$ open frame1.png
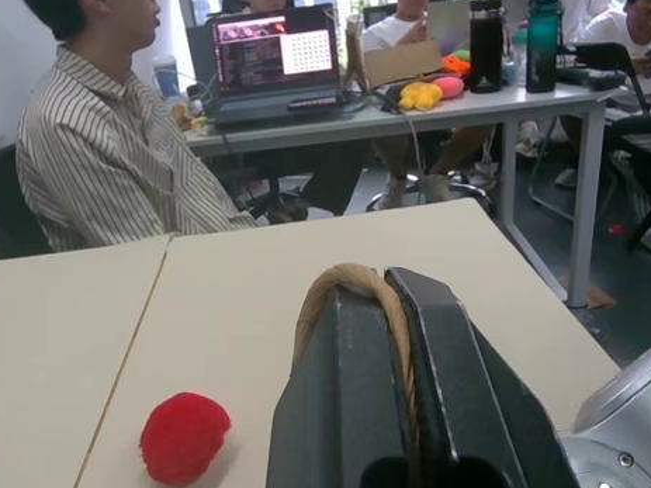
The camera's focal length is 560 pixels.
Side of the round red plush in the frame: left.
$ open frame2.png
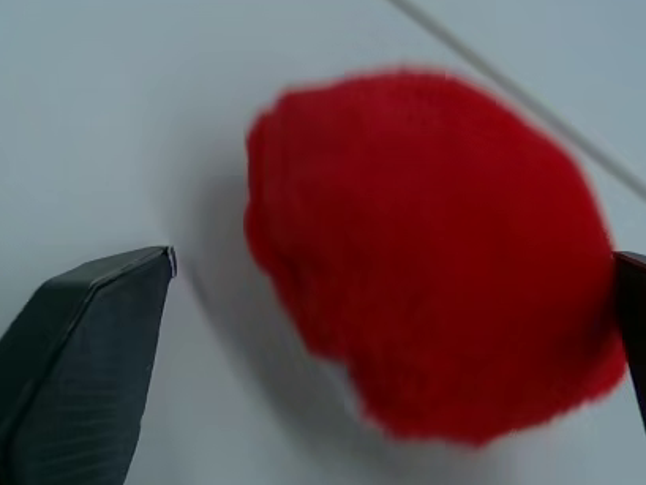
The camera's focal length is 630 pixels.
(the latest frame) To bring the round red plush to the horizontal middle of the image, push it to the left.
